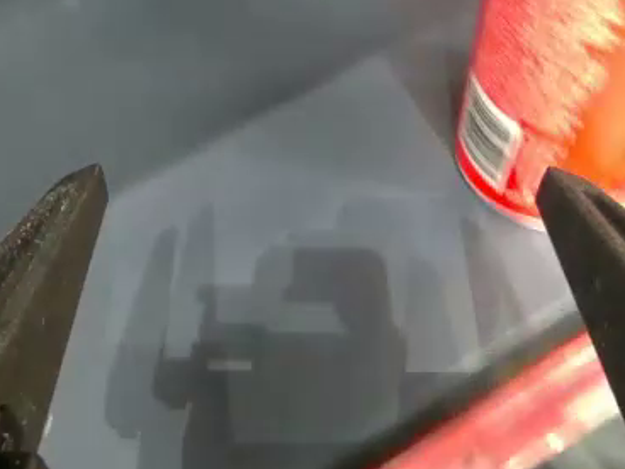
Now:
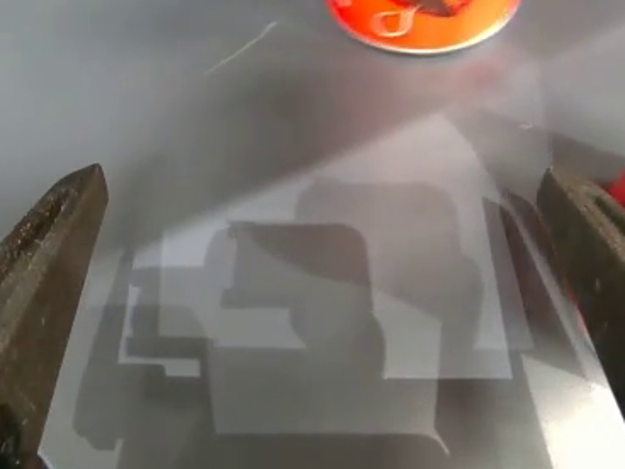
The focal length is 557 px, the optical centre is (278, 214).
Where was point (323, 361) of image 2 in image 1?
[424, 167]
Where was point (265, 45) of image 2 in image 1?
out of view
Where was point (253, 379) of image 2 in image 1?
[377, 183]
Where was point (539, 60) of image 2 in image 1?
out of view
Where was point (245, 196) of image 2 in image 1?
[351, 73]
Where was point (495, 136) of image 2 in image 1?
hidden
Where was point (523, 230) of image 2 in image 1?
hidden
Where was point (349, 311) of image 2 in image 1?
[438, 135]
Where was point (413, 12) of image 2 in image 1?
out of view
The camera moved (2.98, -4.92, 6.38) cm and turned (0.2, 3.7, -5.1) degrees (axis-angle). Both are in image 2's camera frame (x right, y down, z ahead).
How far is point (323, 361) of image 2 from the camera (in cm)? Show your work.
Same point in image 1: (424, 167)
Lens distortion: small
Corrected for the turn = (424, 167) rotated by (-0.2, -3.7, 5.1) degrees = (390, 181)
Shift in y = 181 − 361 = -180 px
Pixels from centre = 181 − 214 = -33 px
Depth = (focal length × move down − pixels from centre × move ahead) ÷ shift = (557 × (-4.92) − (-33) × 6.38) ÷ (-180) = (-2740.44 − (-210.54)) ÷ (-180) = -2529.9 ÷ (-180) = 14.1 cm
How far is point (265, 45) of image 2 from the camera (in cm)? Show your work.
Same point in image 1: out of view, so can't triangulate
Depth by eye ≈ 19.2 cm
